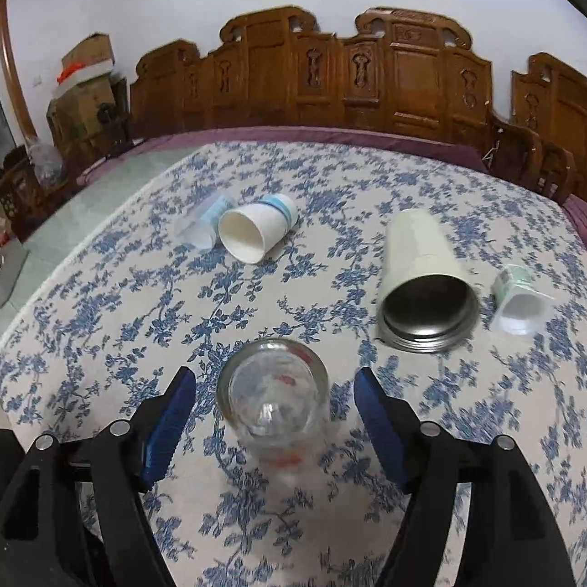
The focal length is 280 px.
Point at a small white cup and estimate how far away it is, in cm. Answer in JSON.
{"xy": [249, 229], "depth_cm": 31.3}
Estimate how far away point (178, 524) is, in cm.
15.8
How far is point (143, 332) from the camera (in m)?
0.29
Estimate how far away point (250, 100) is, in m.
1.16
